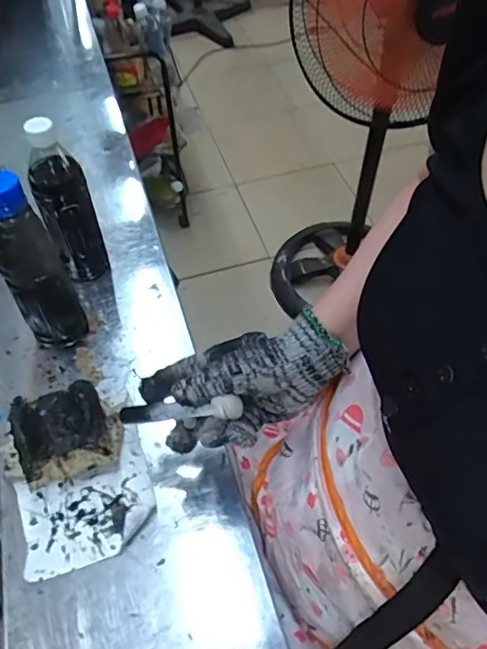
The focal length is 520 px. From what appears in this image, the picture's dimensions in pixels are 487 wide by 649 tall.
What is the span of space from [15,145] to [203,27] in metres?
1.903

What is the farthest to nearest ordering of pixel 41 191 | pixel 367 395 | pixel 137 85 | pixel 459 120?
1. pixel 137 85
2. pixel 41 191
3. pixel 367 395
4. pixel 459 120

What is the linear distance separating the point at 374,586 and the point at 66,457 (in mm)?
289

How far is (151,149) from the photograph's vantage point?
151.4cm

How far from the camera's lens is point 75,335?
2.007ft

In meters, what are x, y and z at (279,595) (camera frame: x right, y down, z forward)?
(0.036, 0.268, 0.511)

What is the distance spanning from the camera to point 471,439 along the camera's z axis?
244mm

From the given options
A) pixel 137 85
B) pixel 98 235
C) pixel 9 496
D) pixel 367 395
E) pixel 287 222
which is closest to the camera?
pixel 367 395

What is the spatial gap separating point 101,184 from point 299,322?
1.701 ft

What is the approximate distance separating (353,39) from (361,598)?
99.1cm

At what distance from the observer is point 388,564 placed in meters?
0.358

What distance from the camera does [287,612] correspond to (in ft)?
1.638

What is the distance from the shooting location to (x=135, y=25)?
129.1 centimetres

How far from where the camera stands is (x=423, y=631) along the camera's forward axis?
1.130 feet

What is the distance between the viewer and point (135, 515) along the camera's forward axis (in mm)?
487

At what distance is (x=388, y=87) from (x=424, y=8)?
302mm

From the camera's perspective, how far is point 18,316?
24.86 inches

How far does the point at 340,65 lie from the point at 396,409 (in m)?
0.948

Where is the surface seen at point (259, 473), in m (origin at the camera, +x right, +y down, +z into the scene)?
(0.016, 0.154, 0.533)

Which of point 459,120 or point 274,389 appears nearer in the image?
point 459,120

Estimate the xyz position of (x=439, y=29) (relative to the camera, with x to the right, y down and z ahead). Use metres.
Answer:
(0.306, -0.463, 0.807)

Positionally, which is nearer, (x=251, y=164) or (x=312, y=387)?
(x=312, y=387)

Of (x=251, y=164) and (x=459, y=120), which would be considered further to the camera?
(x=251, y=164)
